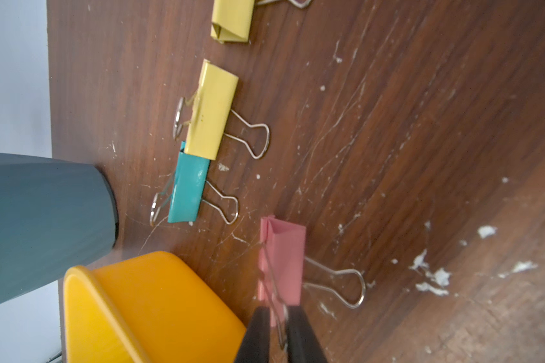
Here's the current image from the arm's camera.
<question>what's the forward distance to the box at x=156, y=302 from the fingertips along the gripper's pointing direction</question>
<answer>It's 1.2 inches.</answer>
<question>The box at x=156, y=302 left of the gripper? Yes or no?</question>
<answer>Yes.</answer>
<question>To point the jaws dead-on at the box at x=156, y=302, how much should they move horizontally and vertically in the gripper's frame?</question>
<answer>Shift 2.8 inches left and 1.1 inches down.</answer>
